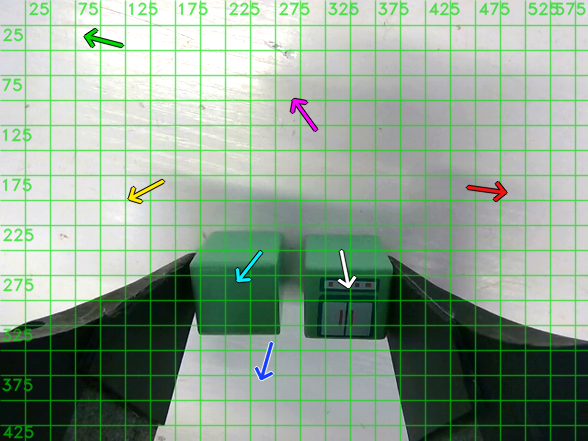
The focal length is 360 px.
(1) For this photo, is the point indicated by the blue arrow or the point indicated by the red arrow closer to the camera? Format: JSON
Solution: {"result": "point indicated by the red arrow"}
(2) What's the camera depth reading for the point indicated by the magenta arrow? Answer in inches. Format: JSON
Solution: {"result_in": 5.1}
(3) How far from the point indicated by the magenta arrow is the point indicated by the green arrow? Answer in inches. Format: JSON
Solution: {"result_in": 2.9}
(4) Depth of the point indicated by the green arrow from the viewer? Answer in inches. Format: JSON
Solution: {"result_in": 4.8}
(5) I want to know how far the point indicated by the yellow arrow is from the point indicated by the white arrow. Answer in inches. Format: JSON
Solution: {"result_in": 3.6}
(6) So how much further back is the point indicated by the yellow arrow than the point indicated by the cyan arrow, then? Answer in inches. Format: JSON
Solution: {"result_in": 0.8}
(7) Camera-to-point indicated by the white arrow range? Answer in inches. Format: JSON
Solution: {"result_in": 4.8}
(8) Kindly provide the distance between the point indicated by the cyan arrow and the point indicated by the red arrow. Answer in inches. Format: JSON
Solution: {"result_in": 4.3}
